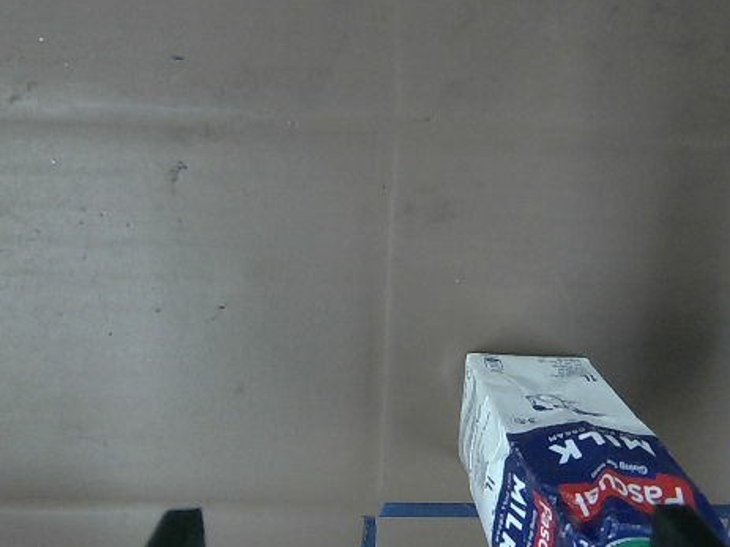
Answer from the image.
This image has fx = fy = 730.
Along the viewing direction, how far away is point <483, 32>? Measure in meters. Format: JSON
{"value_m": 0.397}

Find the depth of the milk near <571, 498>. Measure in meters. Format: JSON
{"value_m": 0.285}

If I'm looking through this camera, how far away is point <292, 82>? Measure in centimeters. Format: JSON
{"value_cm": 40.0}

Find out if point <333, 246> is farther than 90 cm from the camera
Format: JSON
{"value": false}

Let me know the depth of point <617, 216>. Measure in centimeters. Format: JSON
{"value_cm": 42.3}

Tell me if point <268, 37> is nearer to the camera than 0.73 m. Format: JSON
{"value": true}

